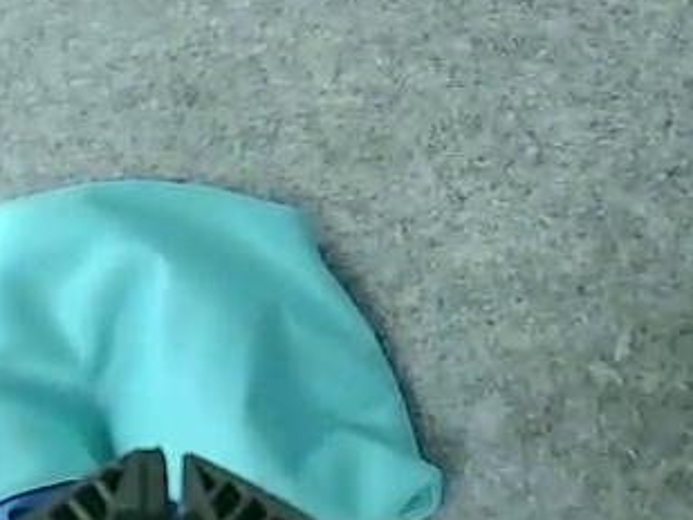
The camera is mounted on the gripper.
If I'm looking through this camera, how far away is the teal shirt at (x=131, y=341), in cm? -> 29.3
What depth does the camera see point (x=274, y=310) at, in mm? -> 313
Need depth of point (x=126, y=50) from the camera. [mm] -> 408
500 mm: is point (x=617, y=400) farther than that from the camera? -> Nope
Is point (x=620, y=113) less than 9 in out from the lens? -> Nope
